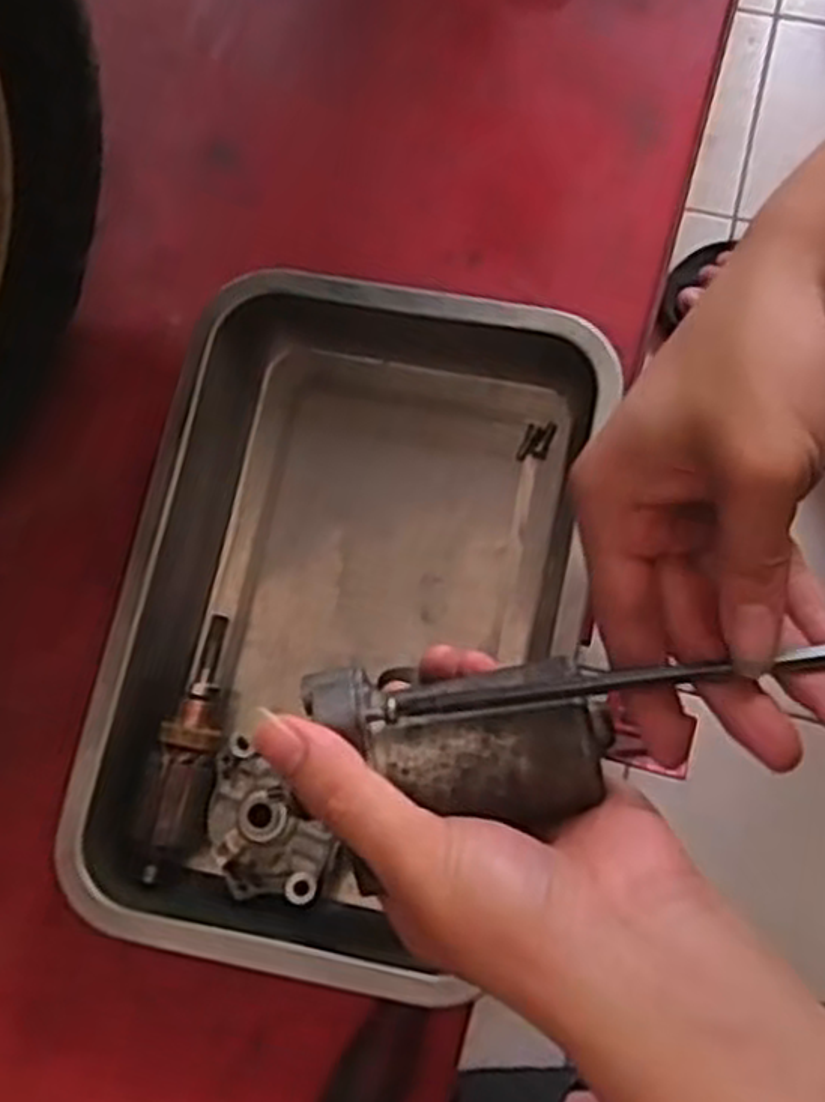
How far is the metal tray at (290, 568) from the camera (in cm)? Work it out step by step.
Edge pixels: (438, 294), (252, 971)
Actual span ≈ 33.3 cm
Span in pixels = √((438 − 252)² + (971 − 294)²) = 702 px
Focal length ≈ 1070 px
Distance from the camera = focal length × actual span / span in pixels = 1070 × 33.3 / 702 = 50.8 cm
